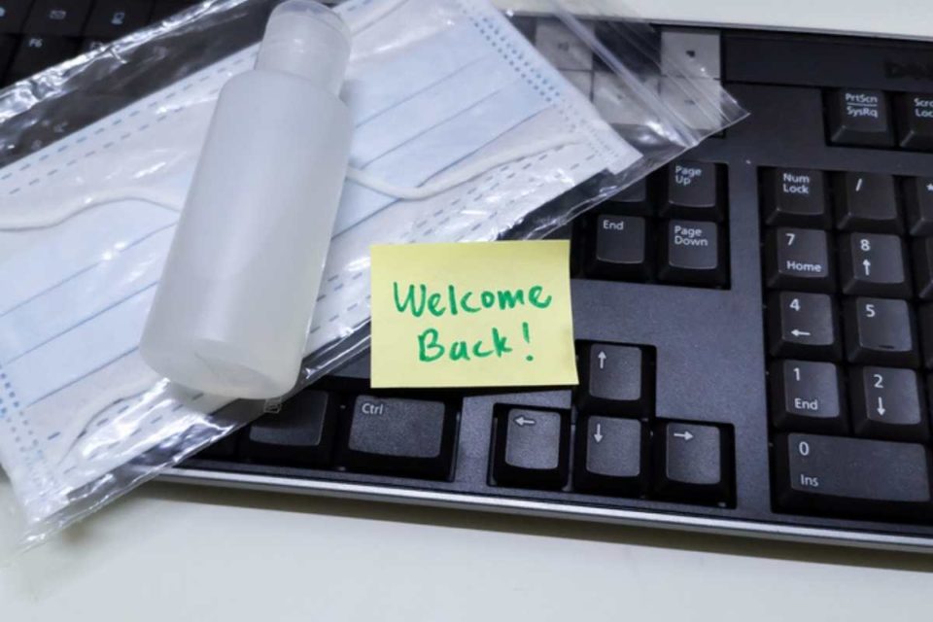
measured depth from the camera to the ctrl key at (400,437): 32 centimeters
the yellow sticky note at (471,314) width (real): 5 centimeters
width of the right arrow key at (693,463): 2 centimeters
